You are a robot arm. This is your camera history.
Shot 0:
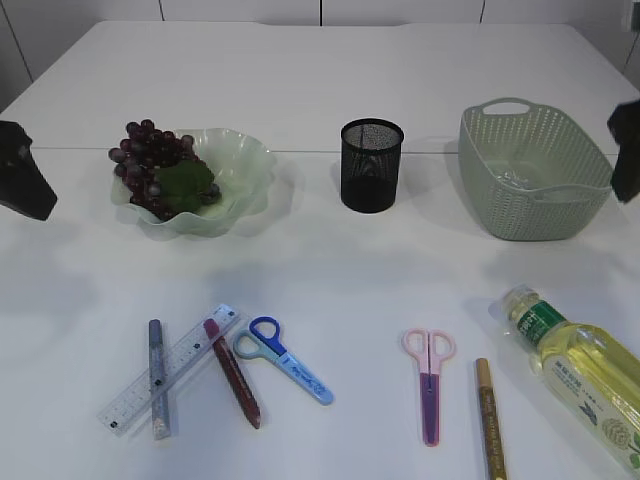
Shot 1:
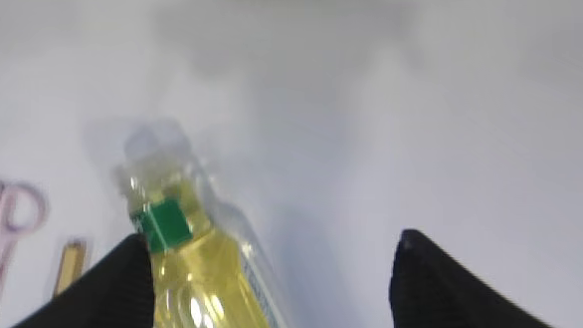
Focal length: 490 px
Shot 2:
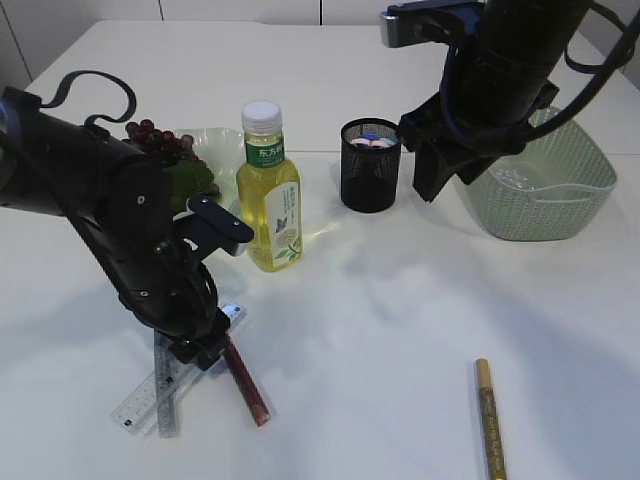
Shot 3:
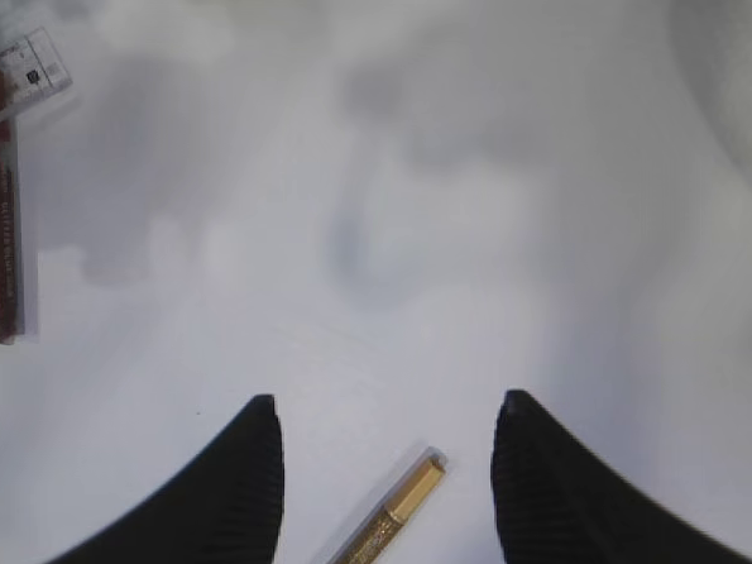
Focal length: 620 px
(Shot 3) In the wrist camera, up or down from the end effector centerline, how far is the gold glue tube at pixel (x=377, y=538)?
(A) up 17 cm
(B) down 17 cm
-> B
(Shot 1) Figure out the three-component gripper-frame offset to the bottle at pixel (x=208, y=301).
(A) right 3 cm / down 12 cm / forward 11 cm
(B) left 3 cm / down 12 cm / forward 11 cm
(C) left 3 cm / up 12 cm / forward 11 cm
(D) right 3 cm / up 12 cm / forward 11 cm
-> B
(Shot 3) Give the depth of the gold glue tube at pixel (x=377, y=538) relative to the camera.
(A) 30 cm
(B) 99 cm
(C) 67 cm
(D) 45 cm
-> A
